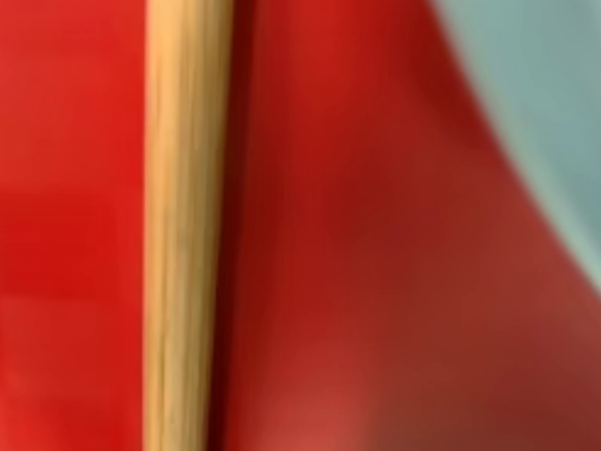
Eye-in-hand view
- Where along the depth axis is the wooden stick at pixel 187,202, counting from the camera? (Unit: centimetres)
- 7.3 cm
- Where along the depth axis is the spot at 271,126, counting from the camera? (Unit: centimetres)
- 7.3 cm
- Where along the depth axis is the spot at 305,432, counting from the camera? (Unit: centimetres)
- 8.8 cm
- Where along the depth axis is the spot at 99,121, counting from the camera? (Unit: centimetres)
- 7.2 cm
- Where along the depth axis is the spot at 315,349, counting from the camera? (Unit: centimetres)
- 8.3 cm
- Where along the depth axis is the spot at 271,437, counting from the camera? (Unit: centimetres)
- 8.8 cm
